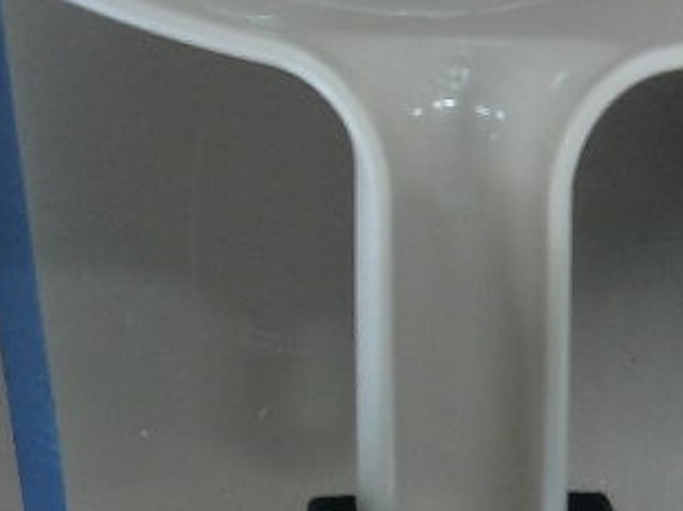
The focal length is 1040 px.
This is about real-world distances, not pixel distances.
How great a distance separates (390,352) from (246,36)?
51 millimetres

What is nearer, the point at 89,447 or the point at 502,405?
the point at 502,405

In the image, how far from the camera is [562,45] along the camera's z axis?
0.496 feet

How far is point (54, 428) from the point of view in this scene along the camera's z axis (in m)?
0.236

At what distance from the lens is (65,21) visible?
21.0cm

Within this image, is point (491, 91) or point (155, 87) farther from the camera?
point (155, 87)

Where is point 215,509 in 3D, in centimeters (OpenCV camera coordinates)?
(-3.0, 6.0, 24.3)

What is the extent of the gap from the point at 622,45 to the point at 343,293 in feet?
0.318

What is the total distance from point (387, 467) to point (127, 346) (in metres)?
0.098

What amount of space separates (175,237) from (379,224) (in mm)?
82

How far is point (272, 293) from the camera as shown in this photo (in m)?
0.228

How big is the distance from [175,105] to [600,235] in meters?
0.095

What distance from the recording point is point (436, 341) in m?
0.156

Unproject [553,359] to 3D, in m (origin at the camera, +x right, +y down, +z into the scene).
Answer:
(0.031, 0.015, 0.151)

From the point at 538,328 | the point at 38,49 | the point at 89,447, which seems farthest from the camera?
the point at 89,447

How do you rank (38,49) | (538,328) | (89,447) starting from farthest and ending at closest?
(89,447) → (38,49) → (538,328)

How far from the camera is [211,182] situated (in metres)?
0.220

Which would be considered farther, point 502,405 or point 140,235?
point 140,235

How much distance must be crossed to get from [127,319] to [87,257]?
0.016 m

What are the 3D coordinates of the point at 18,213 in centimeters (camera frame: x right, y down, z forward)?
(-6.8, -0.9, 22.1)

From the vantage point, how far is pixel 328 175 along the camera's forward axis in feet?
0.723

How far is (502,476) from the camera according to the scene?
15.6 centimetres

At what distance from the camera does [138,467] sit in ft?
0.786
